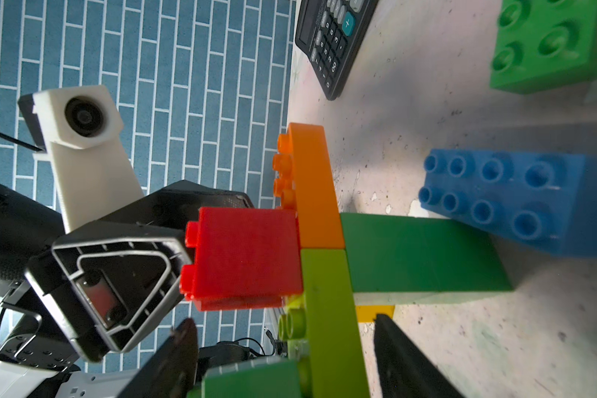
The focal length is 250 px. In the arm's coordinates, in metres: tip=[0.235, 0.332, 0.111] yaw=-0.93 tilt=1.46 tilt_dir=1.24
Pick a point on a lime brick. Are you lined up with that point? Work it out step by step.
Lime brick: at (325, 299)
Where the gripper would land if lowered vertically: (503, 329)
Error right in the picture ≈ 0.012 m, ignoring height (the point only appears left of the landing spot because of the viewpoint)
Error up in the picture ≈ 0.007 m
Picture right, in the arm's axes = (cos(yaw), sin(yaw)) = (cos(-0.93), sin(-0.93)) = (0.598, -0.802)
Picture up, in the arm's axes = (-sin(yaw), cos(yaw)) = (0.802, 0.598)
Move = error right × picture right + error up × picture up = 0.012 × (0.598, -0.802) + 0.007 × (0.802, 0.598) = (0.013, -0.005) m
New position = tip + move = (0.235, 0.332) + (0.013, -0.005) = (0.248, 0.327) m
Distance to move = √(0.013² + (-0.005)²) = 0.014 m
Lined up (within 0.02 m)? 0.014 < 0.02, so yes
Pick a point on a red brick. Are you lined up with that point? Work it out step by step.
Red brick: at (243, 257)
Where the gripper would land if lowered vertically: (503, 329)
Error right in the picture ≈ 0.009 m, ignoring height (the point only appears left of the landing spot because of the viewpoint)
Error up in the picture ≈ 0.021 m
Picture right, in the arm's axes = (cos(yaw), sin(yaw)) = (cos(-0.93), sin(-0.93)) = (0.598, -0.802)
Picture up, in the arm's axes = (-sin(yaw), cos(yaw)) = (0.802, 0.598)
Move = error right × picture right + error up × picture up = 0.009 × (0.598, -0.802) + 0.021 × (0.802, 0.598) = (0.022, 0.005) m
New position = tip + move = (0.235, 0.332) + (0.022, 0.005) = (0.257, 0.337) m
Distance to move = √(0.022² + 0.005²) = 0.023 m
Lined up (within 0.02 m)? 0.023 ≥ 0.02, so no
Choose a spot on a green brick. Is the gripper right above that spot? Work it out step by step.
Green brick: at (421, 257)
Where the gripper would land if lowered vertically: (503, 329)
Error right in the picture ≈ 0.009 m, ignoring height (the point only appears left of the landing spot because of the viewpoint)
Error up in the picture ≈ 0.026 m
Picture right, in the arm's axes = (cos(yaw), sin(yaw)) = (cos(-0.93), sin(-0.93)) = (0.598, -0.802)
Picture up, in the arm's axes = (-sin(yaw), cos(yaw)) = (0.802, 0.598)
Move = error right × picture right + error up × picture up = 0.009 × (0.598, -0.802) + 0.026 × (0.802, 0.598) = (0.026, 0.008) m
New position = tip + move = (0.235, 0.332) + (0.026, 0.008) = (0.261, 0.340) m
Distance to move = √(0.026² + 0.008²) = 0.027 m
Lined up (within 0.02 m)? 0.027 ≥ 0.02, so no
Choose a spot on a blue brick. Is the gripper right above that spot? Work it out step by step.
Blue brick: at (522, 201)
Where the gripper would land if lowered vertically: (503, 329)
Error right in the picture ≈ 0.039 m
Error up in the picture ≈ 0.038 m
Picture right, in the arm's axes = (cos(yaw), sin(yaw)) = (cos(-0.93), sin(-0.93)) = (0.598, -0.802)
Picture up, in the arm's axes = (-sin(yaw), cos(yaw)) = (0.802, 0.598)
Move = error right × picture right + error up × picture up = 0.039 × (0.598, -0.802) + 0.038 × (0.802, 0.598) = (0.054, -0.009) m
New position = tip + move = (0.235, 0.332) + (0.054, -0.009) = (0.289, 0.323) m
Distance to move = √(0.054² + (-0.009)²) = 0.055 m
Lined up (within 0.02 m)? 0.055 ≥ 0.02, so no
